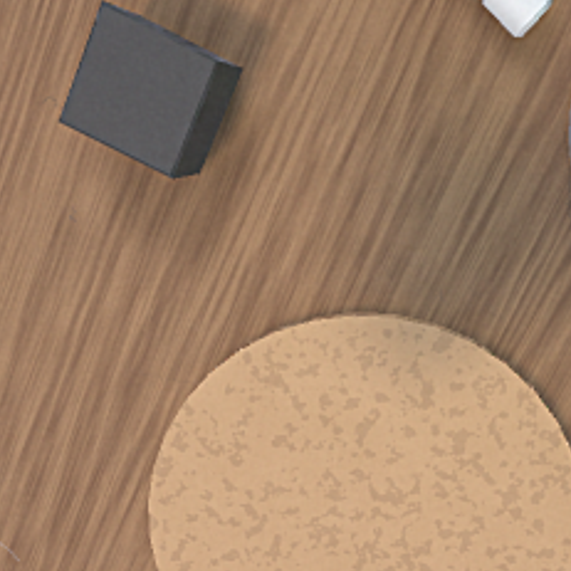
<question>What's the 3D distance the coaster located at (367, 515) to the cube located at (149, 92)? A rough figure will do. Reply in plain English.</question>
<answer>Roughly 101 mm.</answer>
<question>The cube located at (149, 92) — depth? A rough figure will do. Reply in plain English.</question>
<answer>178 mm or so.</answer>
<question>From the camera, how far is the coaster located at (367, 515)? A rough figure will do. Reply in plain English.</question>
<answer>The camera is 206 mm from the coaster located at (367, 515).</answer>
